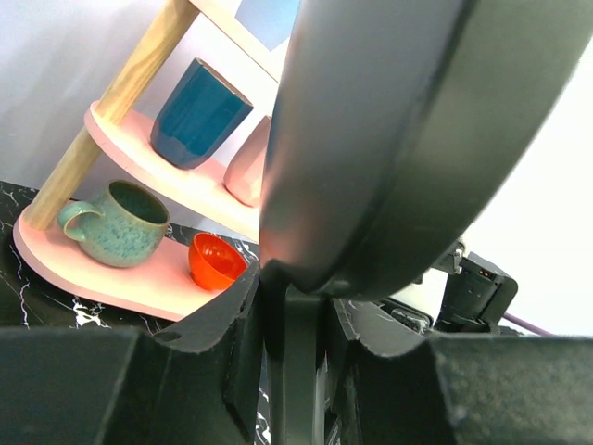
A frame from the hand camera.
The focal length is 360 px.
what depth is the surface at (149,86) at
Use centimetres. 53.1
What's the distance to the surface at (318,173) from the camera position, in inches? 3.3
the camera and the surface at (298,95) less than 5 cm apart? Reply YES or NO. NO
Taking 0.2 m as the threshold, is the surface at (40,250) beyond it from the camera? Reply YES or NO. YES
